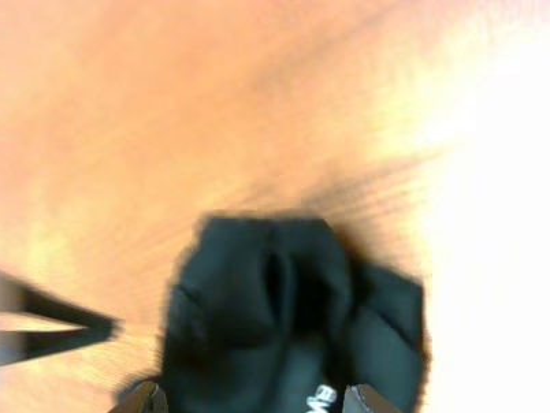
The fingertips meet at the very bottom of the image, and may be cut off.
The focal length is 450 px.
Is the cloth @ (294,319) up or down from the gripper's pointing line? It's down in the gripper's frame.
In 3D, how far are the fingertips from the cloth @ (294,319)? Close to 0.15 meters.
